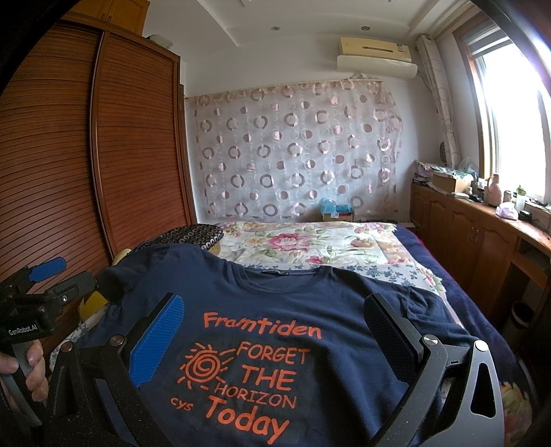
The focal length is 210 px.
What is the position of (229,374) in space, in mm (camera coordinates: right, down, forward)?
(-53, 169, 213)

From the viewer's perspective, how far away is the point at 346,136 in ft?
6.04

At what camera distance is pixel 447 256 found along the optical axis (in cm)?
123.8

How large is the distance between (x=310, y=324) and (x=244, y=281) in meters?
0.17

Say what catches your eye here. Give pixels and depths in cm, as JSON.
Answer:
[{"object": "bed", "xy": [310, 241], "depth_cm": 126.5}]

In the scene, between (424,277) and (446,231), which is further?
(446,231)

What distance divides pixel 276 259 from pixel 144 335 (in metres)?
1.01

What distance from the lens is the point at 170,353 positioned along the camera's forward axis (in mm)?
240

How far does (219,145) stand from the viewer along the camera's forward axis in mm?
2082

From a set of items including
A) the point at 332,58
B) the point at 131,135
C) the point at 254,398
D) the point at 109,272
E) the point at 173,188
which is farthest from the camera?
the point at 332,58

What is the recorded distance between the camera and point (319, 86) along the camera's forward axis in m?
1.70

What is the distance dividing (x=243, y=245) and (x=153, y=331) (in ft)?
3.91

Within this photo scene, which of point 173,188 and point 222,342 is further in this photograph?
point 173,188

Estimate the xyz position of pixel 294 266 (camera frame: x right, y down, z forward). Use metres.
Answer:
(0.045, 0.070, 0.471)

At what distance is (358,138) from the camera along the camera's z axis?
181.7 cm

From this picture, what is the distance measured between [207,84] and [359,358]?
8.569ft

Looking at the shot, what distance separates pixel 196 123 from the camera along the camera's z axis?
203.6 centimetres

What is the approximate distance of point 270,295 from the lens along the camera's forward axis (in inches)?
14.44
